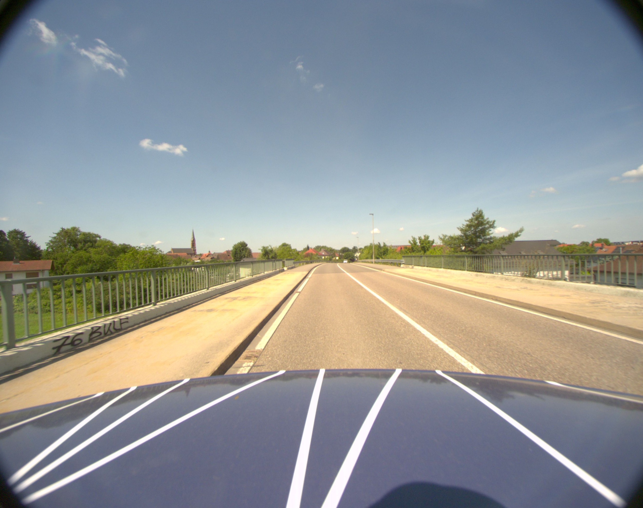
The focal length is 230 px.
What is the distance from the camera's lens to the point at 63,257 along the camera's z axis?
239ft

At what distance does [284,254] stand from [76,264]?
79905 millimetres

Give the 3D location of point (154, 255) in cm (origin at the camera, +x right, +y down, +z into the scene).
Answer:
(-3431, -13, 4605)

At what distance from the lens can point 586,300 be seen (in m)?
6.24

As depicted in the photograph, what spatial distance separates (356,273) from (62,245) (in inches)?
4098

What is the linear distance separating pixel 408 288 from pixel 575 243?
3602 inches

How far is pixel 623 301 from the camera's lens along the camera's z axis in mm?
5707

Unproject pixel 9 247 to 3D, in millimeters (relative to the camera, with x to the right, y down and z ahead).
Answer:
(-97727, -2670, 70389)

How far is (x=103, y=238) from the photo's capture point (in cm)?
7766

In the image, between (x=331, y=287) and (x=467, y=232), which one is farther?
(x=467, y=232)

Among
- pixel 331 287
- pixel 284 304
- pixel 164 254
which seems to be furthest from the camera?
pixel 164 254

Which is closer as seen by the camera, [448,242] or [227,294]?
[227,294]

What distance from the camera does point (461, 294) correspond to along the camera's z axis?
27.4ft

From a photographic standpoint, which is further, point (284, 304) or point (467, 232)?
point (467, 232)

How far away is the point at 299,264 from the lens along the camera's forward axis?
113 ft

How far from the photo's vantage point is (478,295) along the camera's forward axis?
7.50 metres

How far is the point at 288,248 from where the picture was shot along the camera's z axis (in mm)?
43258

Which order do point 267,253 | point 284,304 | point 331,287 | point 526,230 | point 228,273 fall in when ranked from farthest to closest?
point 267,253 → point 526,230 → point 331,287 → point 228,273 → point 284,304

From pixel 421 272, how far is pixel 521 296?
9304mm

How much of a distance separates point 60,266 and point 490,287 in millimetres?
111049

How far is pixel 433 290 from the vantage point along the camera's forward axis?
32.0 feet

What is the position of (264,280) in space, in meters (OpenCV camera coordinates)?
(-3.60, 1.49, 14.01)

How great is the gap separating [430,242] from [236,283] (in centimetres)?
2965
